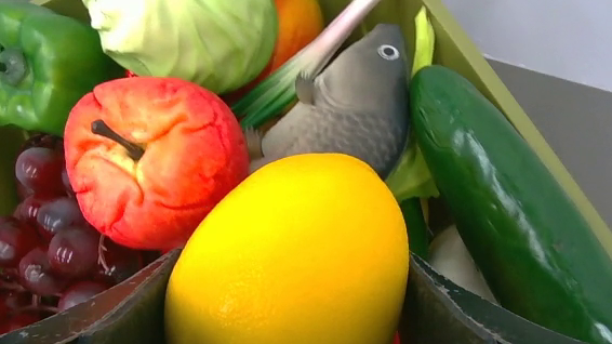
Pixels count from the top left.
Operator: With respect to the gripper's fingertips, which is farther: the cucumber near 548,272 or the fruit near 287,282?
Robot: the cucumber
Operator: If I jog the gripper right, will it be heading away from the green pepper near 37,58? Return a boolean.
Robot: true
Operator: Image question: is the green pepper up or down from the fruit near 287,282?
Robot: up
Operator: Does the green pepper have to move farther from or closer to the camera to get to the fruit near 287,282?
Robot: closer
